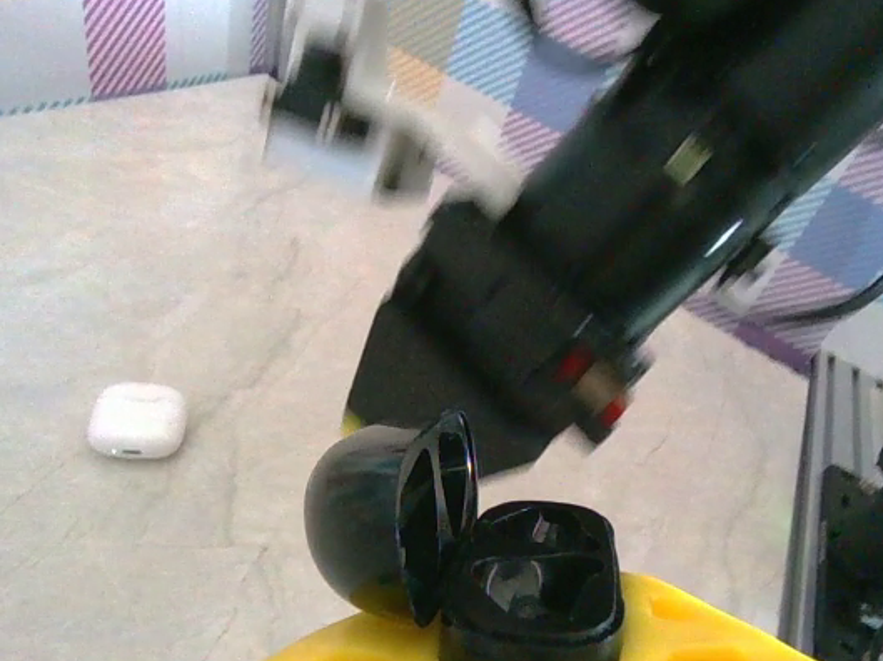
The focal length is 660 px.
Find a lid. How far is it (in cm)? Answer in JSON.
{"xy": [391, 499], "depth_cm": 6.5}
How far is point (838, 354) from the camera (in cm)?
73.5
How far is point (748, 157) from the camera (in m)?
0.15
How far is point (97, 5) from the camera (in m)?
0.58
